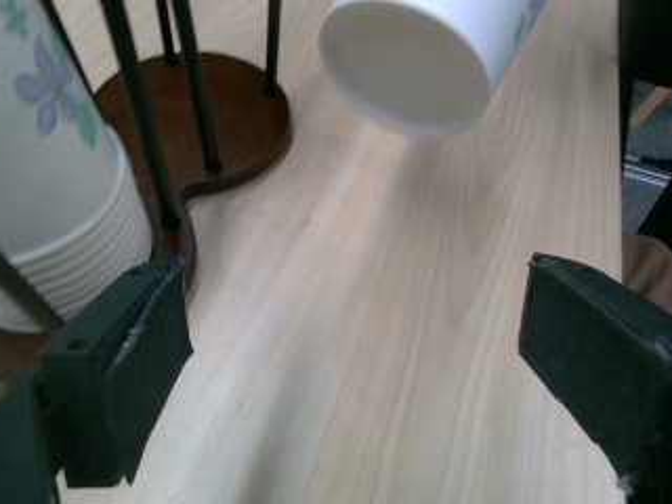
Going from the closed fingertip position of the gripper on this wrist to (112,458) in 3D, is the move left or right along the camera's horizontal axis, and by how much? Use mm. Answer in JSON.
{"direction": "left", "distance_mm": 37}

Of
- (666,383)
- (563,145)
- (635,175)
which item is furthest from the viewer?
(635,175)

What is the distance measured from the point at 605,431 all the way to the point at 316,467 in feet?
0.355

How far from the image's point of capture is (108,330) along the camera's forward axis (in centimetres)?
6.7

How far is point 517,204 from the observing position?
9.52 inches

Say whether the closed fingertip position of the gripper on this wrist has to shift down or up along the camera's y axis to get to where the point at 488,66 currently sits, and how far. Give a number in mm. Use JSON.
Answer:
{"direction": "up", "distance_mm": 56}

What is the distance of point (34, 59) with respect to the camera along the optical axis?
106mm

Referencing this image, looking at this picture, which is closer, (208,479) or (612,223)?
(208,479)

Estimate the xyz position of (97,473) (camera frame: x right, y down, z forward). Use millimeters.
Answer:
(-36, 34, 66)

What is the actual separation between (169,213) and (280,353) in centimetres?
7.5

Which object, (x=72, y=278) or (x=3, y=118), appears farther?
(x=72, y=278)

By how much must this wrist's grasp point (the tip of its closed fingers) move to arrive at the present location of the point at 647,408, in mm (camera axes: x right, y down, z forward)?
(41, 15, -47)

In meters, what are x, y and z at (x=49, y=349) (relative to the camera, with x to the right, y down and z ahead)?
(-0.040, 0.014, 0.062)

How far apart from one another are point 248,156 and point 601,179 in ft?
0.638

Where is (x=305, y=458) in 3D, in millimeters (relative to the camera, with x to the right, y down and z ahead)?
(-11, 73, 161)

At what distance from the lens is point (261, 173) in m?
0.234

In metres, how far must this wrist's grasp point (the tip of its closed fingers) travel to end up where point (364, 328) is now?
0.082

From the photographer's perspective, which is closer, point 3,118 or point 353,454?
point 3,118

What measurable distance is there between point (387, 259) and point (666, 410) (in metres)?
0.150

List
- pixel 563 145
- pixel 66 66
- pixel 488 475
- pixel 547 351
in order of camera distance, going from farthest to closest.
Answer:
pixel 563 145 > pixel 488 475 > pixel 66 66 > pixel 547 351

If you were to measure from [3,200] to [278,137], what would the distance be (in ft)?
0.467

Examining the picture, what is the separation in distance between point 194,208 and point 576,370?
17.9 cm

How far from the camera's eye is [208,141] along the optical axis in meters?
0.201

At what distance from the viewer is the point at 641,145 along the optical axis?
4.268 feet

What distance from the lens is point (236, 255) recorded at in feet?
0.673

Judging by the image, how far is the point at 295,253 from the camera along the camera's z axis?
0.209 meters

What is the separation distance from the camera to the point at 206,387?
0.170 metres
